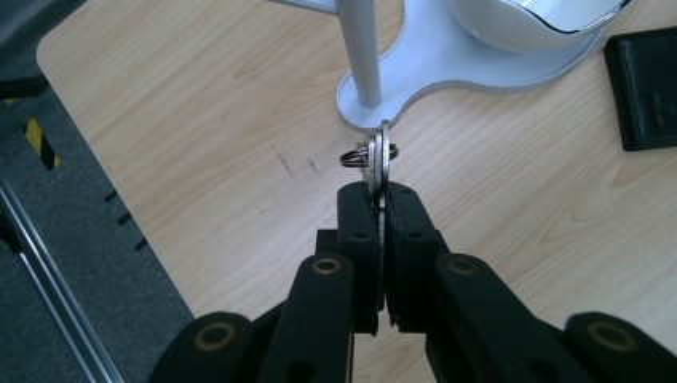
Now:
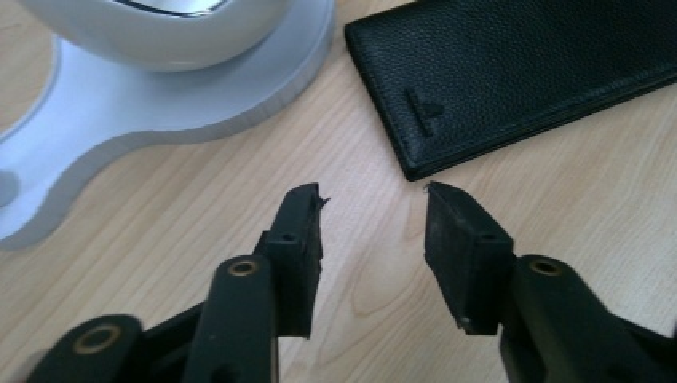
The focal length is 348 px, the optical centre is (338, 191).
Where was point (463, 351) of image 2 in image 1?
[634, 253]
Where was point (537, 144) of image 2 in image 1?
out of view
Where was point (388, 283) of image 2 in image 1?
[596, 207]
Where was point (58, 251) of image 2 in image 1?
[393, 140]
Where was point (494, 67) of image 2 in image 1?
out of view
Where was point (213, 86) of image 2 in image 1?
[511, 60]
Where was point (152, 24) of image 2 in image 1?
[546, 34]
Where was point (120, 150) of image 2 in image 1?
[438, 87]
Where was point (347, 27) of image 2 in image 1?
[613, 39]
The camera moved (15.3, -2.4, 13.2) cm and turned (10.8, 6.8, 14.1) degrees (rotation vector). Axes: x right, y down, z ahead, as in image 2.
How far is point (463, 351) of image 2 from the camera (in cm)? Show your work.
Match in image 1: (634, 253)
Lens distortion: small
Corrected for the turn = (634, 253) rotated by (-10.8, -6.8, -14.1) degrees = (590, 248)
Parallax in x = 590 - 463 = 127 px
Pixels from centre = 590 - 338 = 252 px
Depth = (focal length × move right - pixels from centre × move ahead) / parallax = (348 × 15.3 - 252 × 13.2) / 127 = (5324.4 - 3326.4) / 127 = 1998 / 127 = 15.7 cm
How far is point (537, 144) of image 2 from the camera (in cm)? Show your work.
Match in image 1: out of view, so can't triangulate
Estimated depth ≈ 17.7 cm
